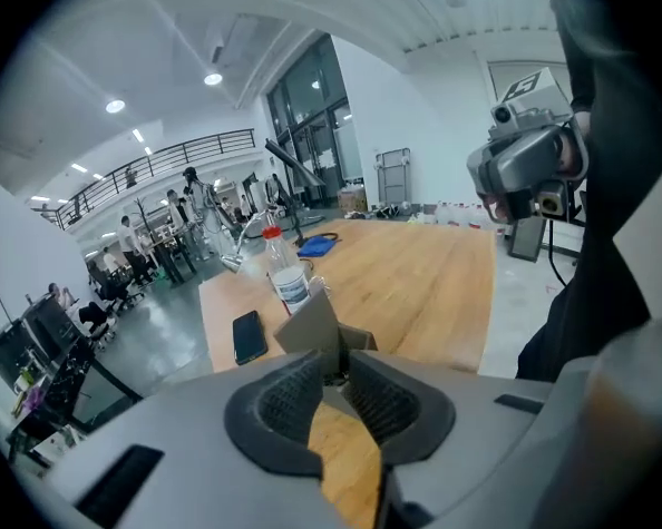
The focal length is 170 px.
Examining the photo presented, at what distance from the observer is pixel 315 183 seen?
0.739m

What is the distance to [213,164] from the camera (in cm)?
450.7

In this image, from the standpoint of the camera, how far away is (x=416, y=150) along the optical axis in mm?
2251

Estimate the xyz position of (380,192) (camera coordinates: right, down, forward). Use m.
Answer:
(0.949, -1.410, 3.042)

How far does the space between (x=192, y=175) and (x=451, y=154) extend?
12.371 ft

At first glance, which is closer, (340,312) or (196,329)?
(340,312)

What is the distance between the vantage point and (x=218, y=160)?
4590 mm

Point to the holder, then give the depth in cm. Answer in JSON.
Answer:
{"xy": [312, 331], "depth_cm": 18.0}

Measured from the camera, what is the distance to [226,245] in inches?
101.23

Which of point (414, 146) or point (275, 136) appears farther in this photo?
point (275, 136)

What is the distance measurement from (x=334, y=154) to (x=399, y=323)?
4445 mm

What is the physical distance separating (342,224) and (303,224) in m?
2.704

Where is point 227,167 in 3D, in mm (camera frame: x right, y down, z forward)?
(-3529, -3333, 4845)

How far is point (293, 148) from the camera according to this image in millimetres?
4635

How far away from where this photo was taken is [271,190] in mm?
5350

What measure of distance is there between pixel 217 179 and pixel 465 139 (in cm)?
655.8

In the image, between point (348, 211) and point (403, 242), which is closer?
point (403, 242)

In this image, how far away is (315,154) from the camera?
4196 mm
